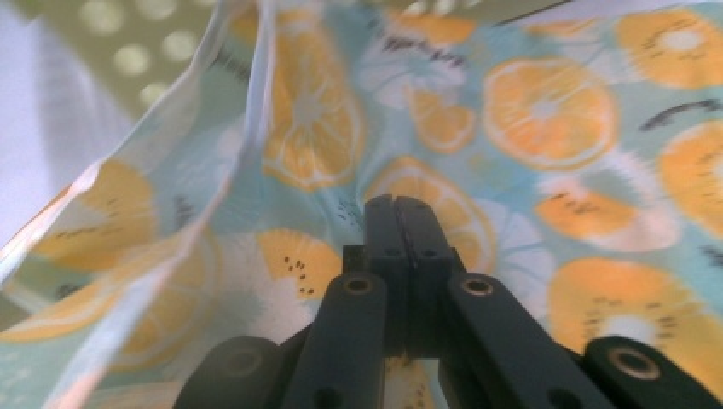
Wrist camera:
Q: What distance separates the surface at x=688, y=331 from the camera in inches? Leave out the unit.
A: 4.0
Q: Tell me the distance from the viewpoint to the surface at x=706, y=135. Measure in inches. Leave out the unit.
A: 5.3
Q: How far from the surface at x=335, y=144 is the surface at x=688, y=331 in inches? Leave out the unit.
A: 4.8
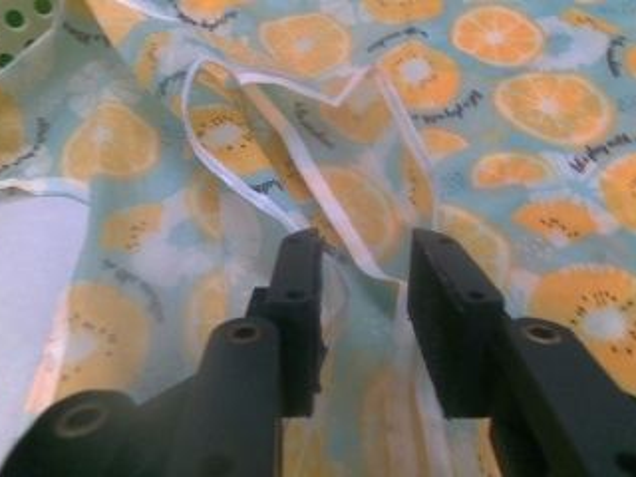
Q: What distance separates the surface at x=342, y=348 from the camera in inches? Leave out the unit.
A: 4.9
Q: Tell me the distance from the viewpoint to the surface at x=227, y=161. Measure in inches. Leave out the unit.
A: 6.3
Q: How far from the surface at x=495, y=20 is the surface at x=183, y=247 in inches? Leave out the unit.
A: 8.0
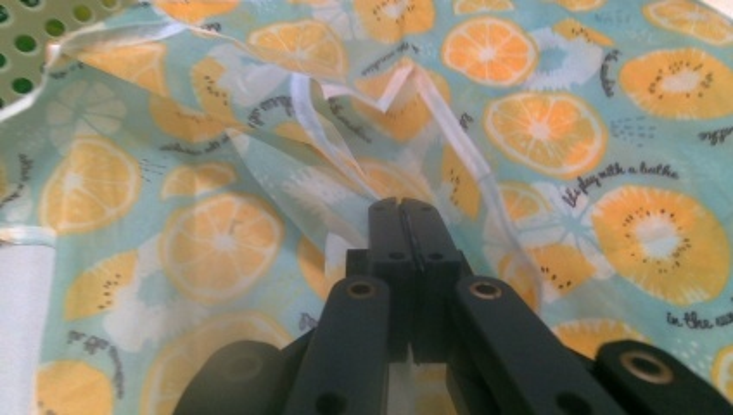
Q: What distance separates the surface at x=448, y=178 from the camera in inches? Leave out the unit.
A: 5.7
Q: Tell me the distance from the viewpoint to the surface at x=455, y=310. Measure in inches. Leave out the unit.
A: 2.9
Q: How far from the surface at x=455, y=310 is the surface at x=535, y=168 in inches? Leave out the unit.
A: 4.2
